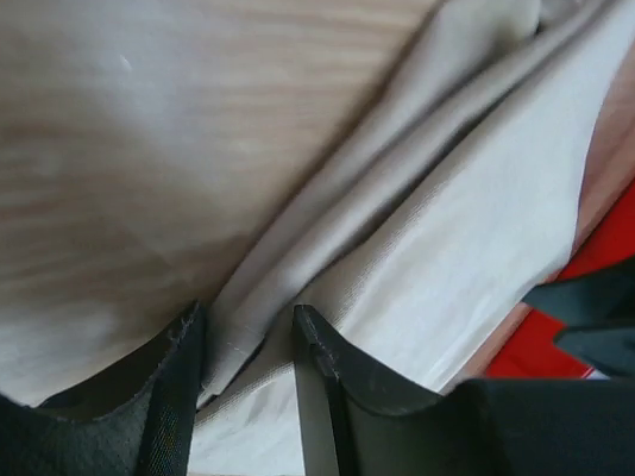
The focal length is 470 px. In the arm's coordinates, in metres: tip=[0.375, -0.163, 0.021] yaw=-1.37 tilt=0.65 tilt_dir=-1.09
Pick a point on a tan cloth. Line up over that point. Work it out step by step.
Tan cloth: pixel (441, 211)
Spot straight below the gripper: (248, 309)
Offset right in the picture ≈ 0.076 m
Offset up in the picture ≈ 0.014 m
Picture right, in the arm's axes = (cos(yaw), sin(yaw)) = (cos(-1.37), sin(-1.37)) = (0.199, -0.980)
Picture up, in the arm's axes = (-sin(yaw), cos(yaw)) = (0.980, 0.199)
Move = offset right * picture right + offset up * picture up = 0.076 * (0.199, -0.980) + 0.014 * (0.980, 0.199) = (0.029, -0.072) m
Goal = tip + move = (0.375, -0.163) + (0.029, -0.072) = (0.404, -0.235) m
Distance to move = sqrt(0.029^2 + (-0.072)^2) = 0.078 m
Lined up before moving (within 0.02 m)? 0.078 >= 0.02, so no
